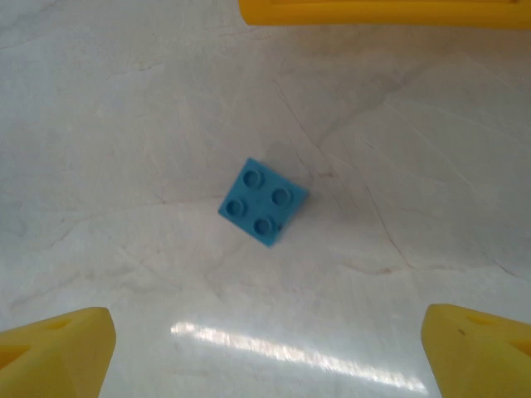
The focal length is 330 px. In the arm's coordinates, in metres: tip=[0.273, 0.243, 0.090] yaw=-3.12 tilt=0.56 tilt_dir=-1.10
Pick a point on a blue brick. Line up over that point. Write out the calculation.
Blue brick: pixel (262, 201)
Going straight down, the gripper lands at: (305, 273)
Error right in the image ~ -0.016 m
Error up in the image ~ 0.036 m
Image right, in the arm's axes = (cos(yaw), sin(yaw)) = (cos(-3.12), sin(-3.12)) = (-1.000, -0.022)
Image up, in the arm's axes = (-sin(yaw), cos(yaw)) = (0.022, -1.000)
Move = error right * image right + error up * image up = -0.016 * (-1.000, -0.022) + 0.036 * (0.022, -1.000) = (0.017, -0.036) m
New position = tip + move = (0.273, 0.243) + (0.017, -0.036) = (0.290, 0.207) m
Length of the move = sqrt(0.017**2 + (-0.036)**2) = 0.040 m
Lined up already (within 0.02 m)? 0.040 >= 0.02, so no
